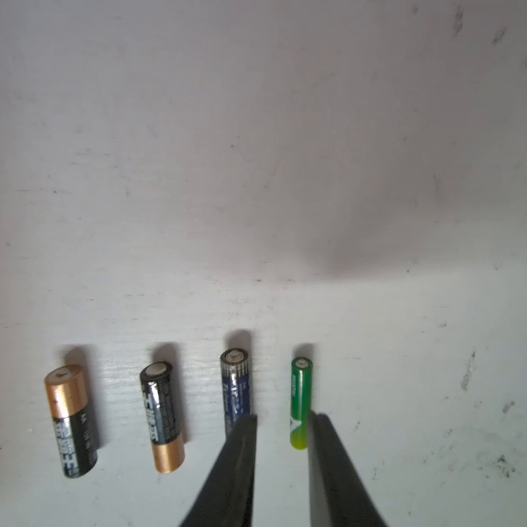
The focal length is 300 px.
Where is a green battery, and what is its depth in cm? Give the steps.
Position in the image: (299, 402)
Opposite edges: (300, 450), (302, 356)
Apparent span = √((302 − 300)² + (450 − 356)²) = 94 px
Real span ≈ 4.5 cm
Depth = focal length × real span ÷ apparent span = 300 × 4.5 ÷ 94 = 14.4 cm
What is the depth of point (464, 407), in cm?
15.7
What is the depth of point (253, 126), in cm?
11.7
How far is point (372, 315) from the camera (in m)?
0.14
